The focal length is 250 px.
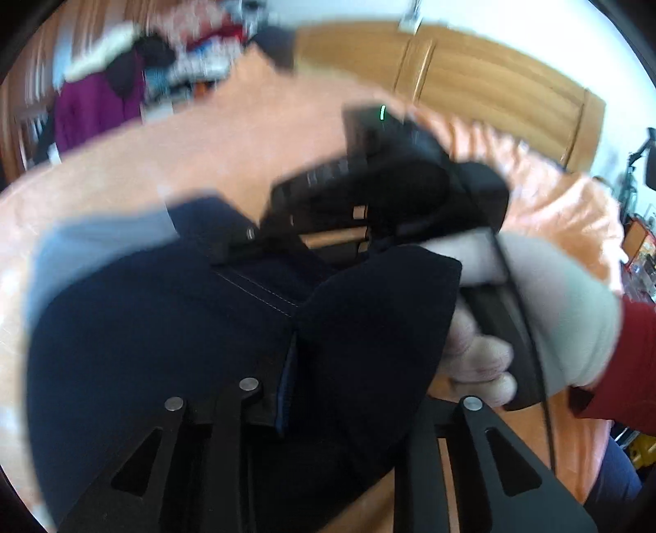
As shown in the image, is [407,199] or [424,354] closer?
[424,354]

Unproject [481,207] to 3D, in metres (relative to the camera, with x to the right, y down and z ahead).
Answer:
(0.080, -0.035, 0.109)

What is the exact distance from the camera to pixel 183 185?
0.966 ft

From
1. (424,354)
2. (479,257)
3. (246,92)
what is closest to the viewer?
(424,354)

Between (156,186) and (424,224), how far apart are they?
35.2 centimetres

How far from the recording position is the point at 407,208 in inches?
4.53

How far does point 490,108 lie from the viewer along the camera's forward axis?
0.576 m

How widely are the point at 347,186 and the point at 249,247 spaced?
66mm

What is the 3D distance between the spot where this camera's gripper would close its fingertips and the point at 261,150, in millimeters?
377

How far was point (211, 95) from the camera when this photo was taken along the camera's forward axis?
808 millimetres

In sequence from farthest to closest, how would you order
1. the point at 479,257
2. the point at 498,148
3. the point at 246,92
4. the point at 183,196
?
the point at 246,92 → the point at 498,148 → the point at 183,196 → the point at 479,257

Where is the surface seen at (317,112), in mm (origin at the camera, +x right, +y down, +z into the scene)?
(-23, -390, 512)

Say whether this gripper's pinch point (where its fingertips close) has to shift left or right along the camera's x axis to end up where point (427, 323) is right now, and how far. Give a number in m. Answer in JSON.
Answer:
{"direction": "right", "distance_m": 0.032}

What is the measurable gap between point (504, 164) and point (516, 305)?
1.578 ft

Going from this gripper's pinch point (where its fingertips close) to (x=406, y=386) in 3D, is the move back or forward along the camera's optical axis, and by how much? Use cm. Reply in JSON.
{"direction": "back", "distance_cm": 6.2}

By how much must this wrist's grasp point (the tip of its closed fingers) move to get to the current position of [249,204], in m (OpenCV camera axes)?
(-0.092, -0.120, 0.154)

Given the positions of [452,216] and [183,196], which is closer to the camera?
[452,216]

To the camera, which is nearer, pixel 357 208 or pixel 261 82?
pixel 357 208

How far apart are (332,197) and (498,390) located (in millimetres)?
115

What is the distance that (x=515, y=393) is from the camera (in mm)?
83

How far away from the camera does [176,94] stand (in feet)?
2.811

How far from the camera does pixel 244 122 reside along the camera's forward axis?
0.492 m

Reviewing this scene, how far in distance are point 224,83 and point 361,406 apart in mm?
1213

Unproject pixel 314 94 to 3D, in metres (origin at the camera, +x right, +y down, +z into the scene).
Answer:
(-0.034, -0.519, 0.587)

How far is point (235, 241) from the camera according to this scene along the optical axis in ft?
0.444

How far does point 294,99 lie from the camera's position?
22.82 inches

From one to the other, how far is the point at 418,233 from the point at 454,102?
88.0 cm
